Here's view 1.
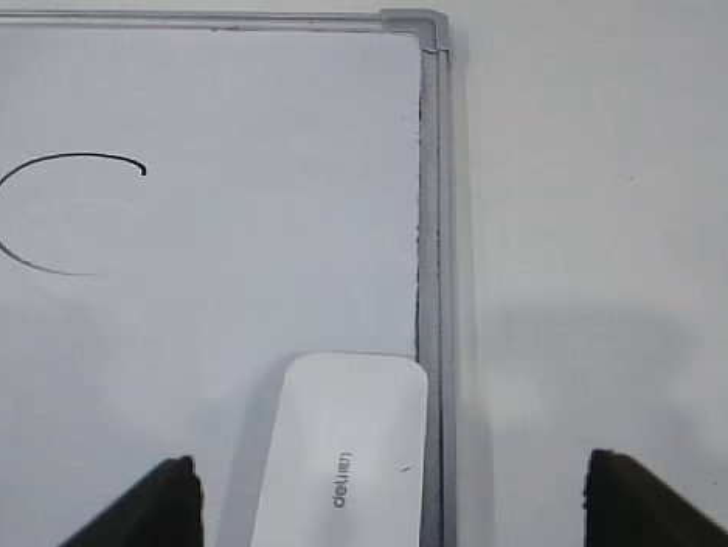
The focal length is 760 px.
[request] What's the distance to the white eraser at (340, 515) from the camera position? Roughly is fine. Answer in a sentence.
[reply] That's 28cm.
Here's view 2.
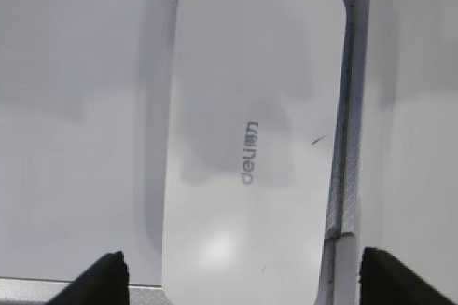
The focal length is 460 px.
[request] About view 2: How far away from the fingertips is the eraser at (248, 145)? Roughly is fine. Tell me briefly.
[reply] 6cm away.
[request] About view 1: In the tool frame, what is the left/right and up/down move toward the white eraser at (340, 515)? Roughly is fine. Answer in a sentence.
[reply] Move 2cm left and 10cm down.
